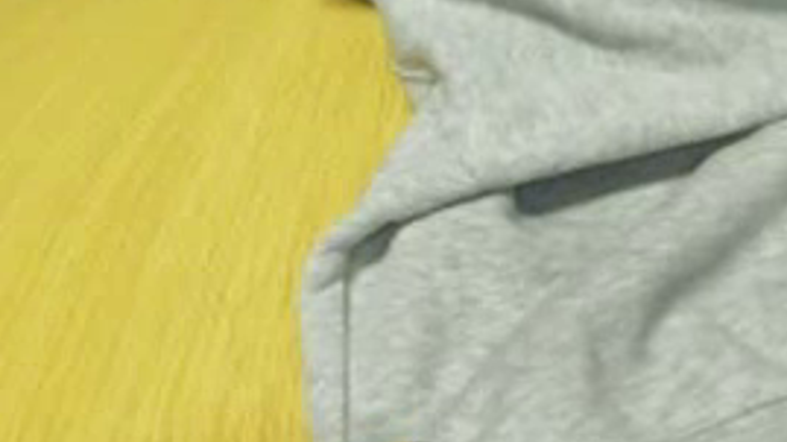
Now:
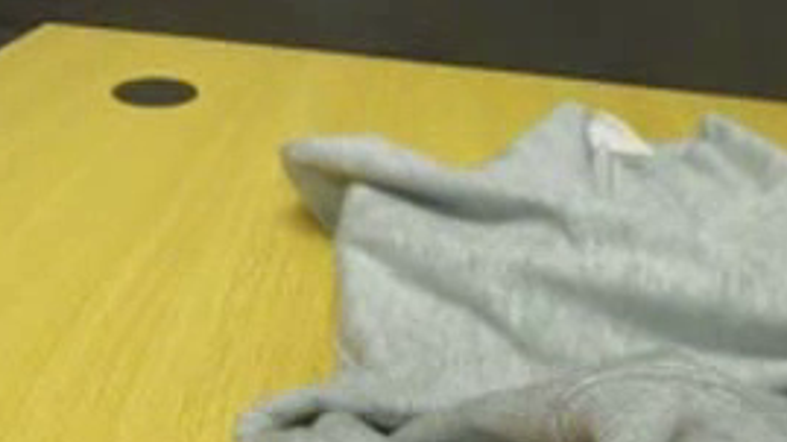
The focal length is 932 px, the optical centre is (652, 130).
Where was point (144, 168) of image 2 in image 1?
[170, 18]
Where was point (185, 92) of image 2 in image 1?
out of view
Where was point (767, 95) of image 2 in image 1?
out of view
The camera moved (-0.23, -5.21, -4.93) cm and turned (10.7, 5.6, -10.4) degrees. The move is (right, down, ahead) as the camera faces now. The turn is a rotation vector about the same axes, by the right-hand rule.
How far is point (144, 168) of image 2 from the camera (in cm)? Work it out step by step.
In image 1: (170, 18)
Lens distortion: too large to triangulate
Depth ≈ 47.5 cm
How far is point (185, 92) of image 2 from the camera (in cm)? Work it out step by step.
In image 1: out of view, so can't triangulate
Depth ≈ 59.6 cm
